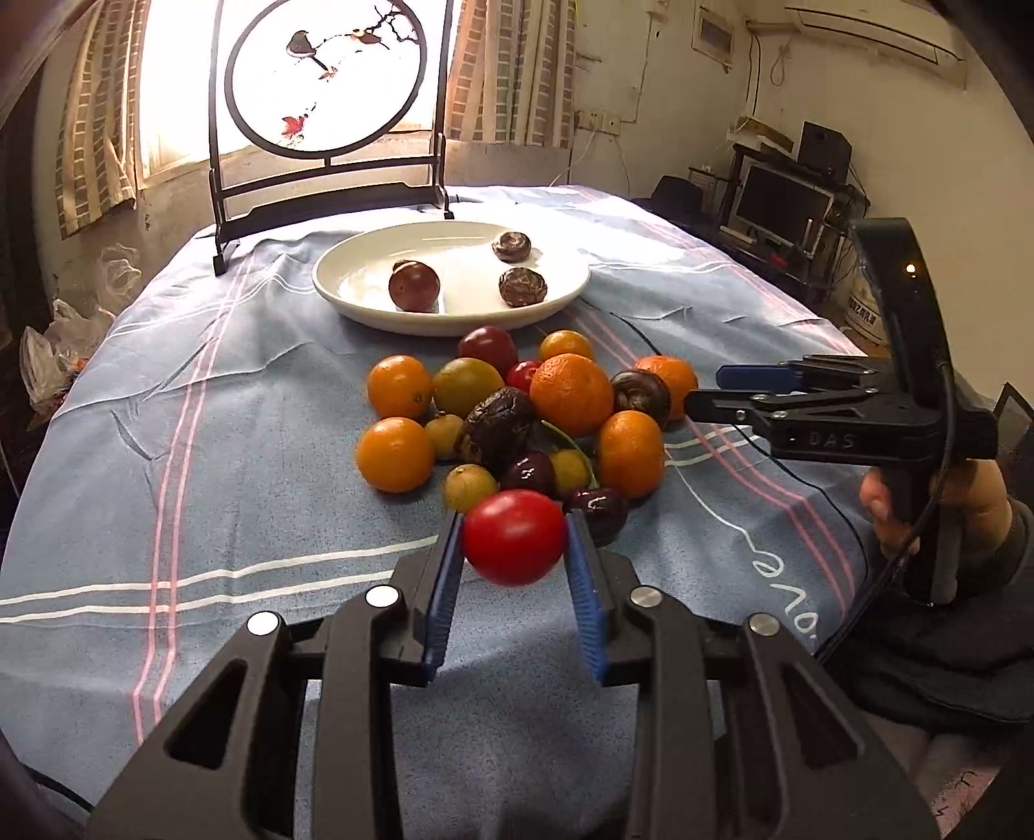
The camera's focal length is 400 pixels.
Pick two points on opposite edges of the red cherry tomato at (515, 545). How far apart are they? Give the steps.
Physical size ≈ 2.9 cm
Edges: (515, 489), (515, 587)
Size in the image = 587 - 489 = 98 px
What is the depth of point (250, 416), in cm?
21.5
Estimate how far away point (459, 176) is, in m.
1.134
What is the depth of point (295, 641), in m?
0.066
